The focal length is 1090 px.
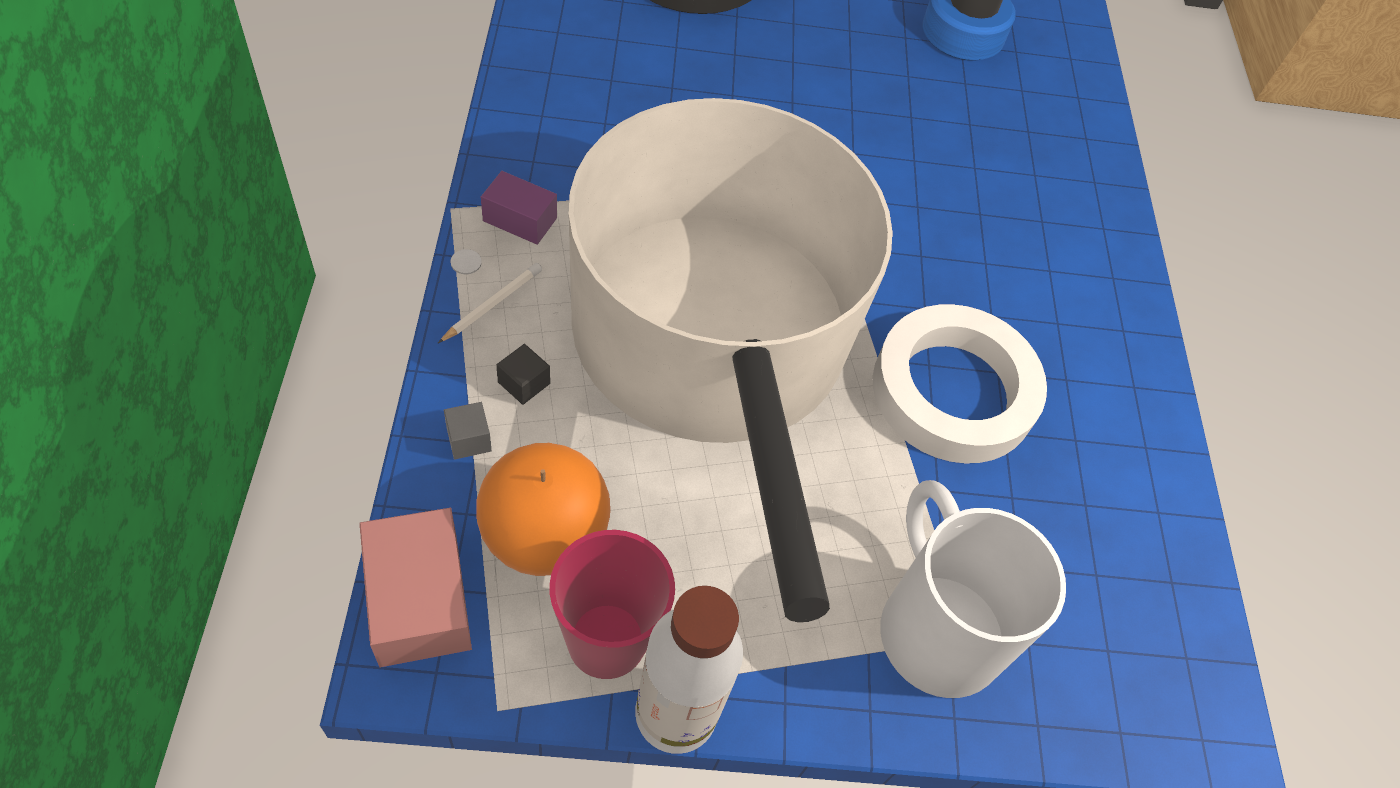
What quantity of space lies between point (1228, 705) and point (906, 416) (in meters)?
0.258

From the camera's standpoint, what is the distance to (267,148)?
1397 millimetres

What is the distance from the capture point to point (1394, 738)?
4.754ft

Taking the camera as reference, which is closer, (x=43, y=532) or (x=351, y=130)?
(x=43, y=532)

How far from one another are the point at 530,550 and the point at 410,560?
0.068 meters

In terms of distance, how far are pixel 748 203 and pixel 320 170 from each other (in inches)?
47.11

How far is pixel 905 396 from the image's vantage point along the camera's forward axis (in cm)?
72.1

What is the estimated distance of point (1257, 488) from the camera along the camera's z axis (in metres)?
1.639

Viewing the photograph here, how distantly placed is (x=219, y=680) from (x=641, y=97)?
0.910 m

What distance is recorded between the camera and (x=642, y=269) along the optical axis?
780 millimetres

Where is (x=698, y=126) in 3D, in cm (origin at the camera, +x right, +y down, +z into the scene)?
(-0.1, -18.1, 73.6)

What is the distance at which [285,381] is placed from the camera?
1556mm

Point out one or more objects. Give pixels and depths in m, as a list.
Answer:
- block (414, 587): 0.600 m
- mug (978, 587): 0.666 m

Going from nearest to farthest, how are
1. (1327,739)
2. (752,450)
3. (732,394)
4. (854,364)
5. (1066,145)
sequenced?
(752,450)
(732,394)
(854,364)
(1066,145)
(1327,739)

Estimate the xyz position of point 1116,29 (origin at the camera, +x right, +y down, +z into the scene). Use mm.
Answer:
(840, -735, 2199)

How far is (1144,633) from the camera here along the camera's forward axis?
67.5cm

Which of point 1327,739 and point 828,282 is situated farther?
point 1327,739

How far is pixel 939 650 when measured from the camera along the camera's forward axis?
1.942 ft
